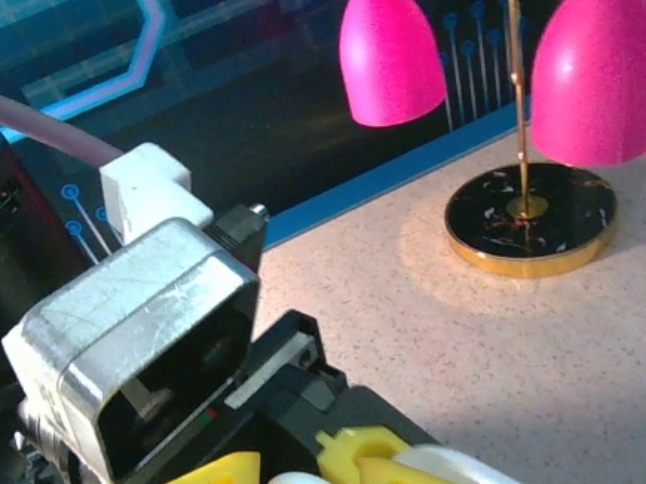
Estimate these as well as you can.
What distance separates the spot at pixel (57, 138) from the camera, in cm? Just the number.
14.5
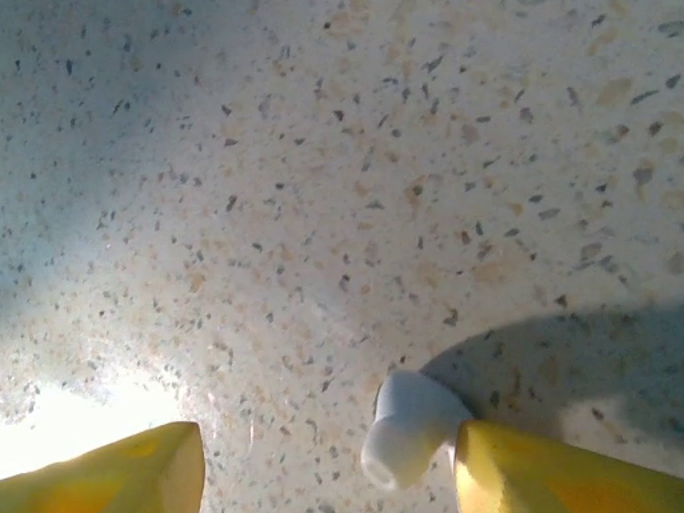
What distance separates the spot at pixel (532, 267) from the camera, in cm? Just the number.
9.3
